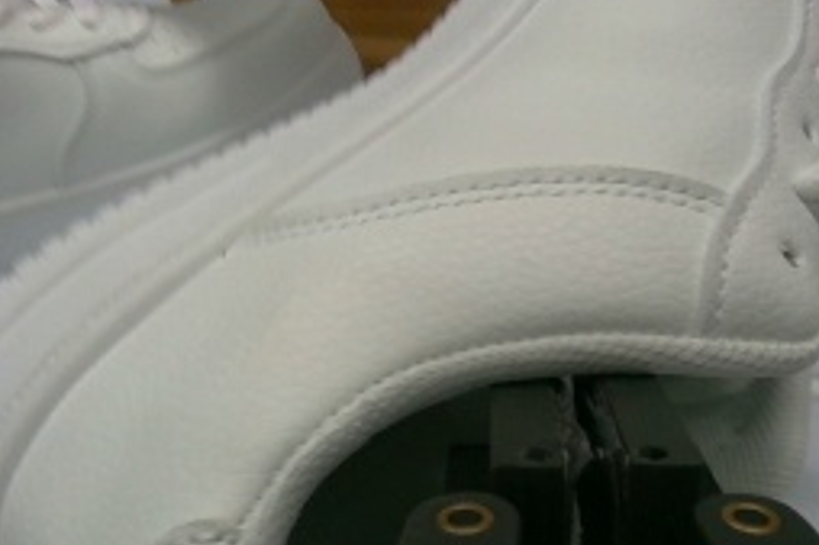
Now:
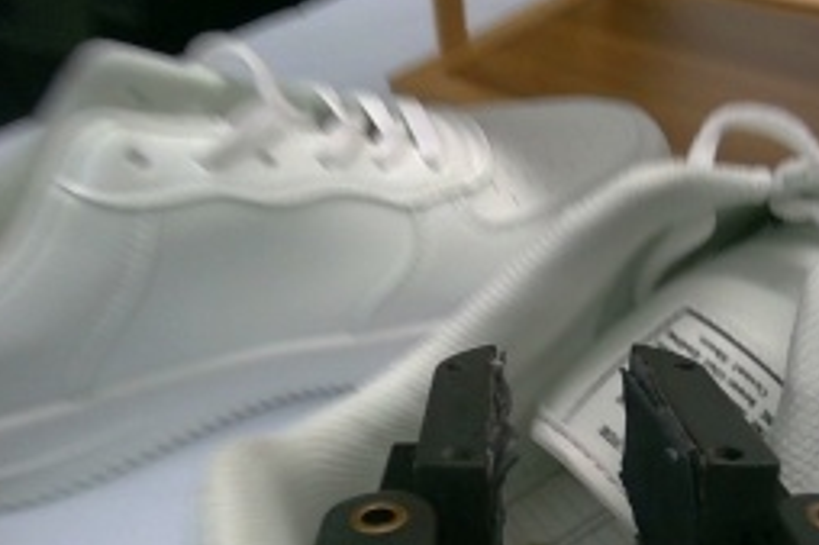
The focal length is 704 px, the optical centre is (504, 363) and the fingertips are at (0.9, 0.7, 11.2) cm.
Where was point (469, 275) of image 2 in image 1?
[146, 117]
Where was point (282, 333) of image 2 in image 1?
out of view
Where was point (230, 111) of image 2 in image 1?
out of view
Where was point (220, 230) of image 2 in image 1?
out of view
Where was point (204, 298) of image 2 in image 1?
out of view
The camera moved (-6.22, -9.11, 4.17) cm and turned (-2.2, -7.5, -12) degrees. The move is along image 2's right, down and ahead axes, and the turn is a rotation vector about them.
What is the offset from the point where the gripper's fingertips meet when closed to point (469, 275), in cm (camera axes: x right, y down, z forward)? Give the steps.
Same point in image 1: (146, 117)
Lens distortion: small
Corrected for the turn = (146, 117) rotated by (2.2, 7.5, 12) degrees = (308, 42)
Parallax in y = 42 - 275 = -233 px
Pixels from centre = 42 - 363 = -321 px
Depth = (focal length * move down - pixels from centre * move ahead) / parallax = (704 * (-9.11) - (-321) * 4.17) / (-233) = (-6413.44 - (-1338.57)) / (-233) = -5074.87 / (-233) = 21.8 cm
Right of the camera = (x - centre x) * depth / focal length = (469 - 504) * 21.8 / 704 = -1.1 cm
Down from the camera = (y - centre y) * depth / focal length = (275 - 363) * 21.8 / 704 = -2.7 cm
From the fingertips = (right, down, depth) - fingertips = (-1.1, -2.7, 21.8) - (0.9, 0.7, 11.2) = (-2.0, -3.4, 10.6) cm
Would the fingertips close on that exact spot? no
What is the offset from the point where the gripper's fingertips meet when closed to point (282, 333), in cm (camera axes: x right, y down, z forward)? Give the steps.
Same point in image 1: out of view, so can't triangulate
Estimated depth ~ 21.4 cm
Right of the camera = (x - centre x) * depth / focal length = (282 - 504) * 21.4 / 704 = -6.7 cm
Down from the camera = (y - centre y) * depth / focal length = (333 - 363) * 21.4 / 704 = -0.9 cm
From the fingertips = (right, down, depth) - fingertips = (-6.7, -0.9, 21.4) - (0.9, 0.7, 11.2) = (-7.6, -1.6, 10.2) cm
Would the fingertips close on that exact spot? no
